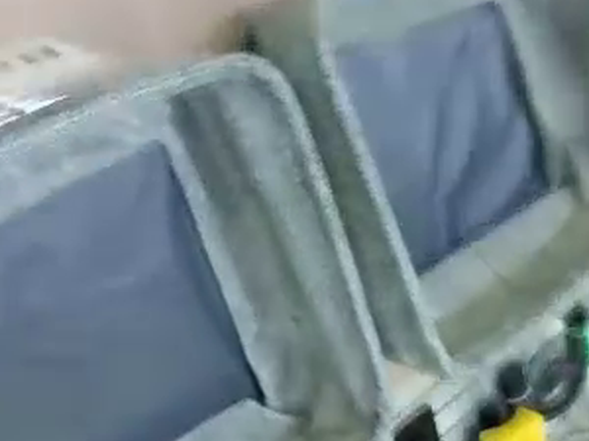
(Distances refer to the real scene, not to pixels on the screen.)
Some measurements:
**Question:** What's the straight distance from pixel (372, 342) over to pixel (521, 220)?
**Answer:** 23.5 cm

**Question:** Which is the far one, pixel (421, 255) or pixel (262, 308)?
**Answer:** pixel (421, 255)

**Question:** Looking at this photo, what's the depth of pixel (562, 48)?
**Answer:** 55.1 cm

